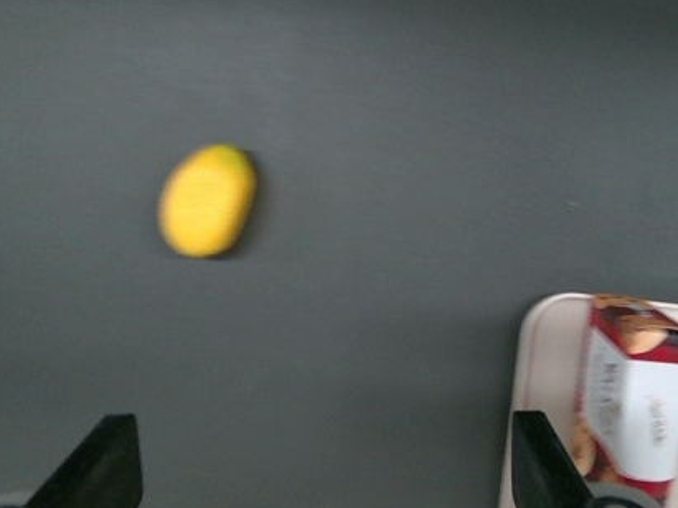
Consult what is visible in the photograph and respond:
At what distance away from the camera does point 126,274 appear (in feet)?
1.519

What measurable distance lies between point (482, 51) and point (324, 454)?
308 mm

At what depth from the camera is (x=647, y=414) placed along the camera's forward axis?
37.1cm

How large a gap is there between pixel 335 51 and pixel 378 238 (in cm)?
13.3

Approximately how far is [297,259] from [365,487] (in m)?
0.174

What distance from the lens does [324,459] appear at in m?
0.475

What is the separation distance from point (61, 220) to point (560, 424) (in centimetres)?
38.5

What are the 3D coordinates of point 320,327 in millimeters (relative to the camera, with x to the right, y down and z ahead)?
(-12, 51, 461)

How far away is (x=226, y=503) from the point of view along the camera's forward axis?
19.07 inches

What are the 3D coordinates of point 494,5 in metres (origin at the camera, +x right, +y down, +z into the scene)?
(0.107, -0.171, 0.425)

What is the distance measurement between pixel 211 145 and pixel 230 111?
1.08 inches

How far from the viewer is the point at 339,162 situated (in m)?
0.444

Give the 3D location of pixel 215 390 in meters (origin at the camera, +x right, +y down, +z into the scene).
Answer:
(-0.088, 0.097, 0.472)

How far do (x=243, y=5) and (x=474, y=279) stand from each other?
0.249 metres

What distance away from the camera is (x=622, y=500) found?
0.112 m

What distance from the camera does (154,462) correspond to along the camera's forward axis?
491 mm

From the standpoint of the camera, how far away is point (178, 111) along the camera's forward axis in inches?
17.54

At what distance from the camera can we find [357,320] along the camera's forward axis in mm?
458
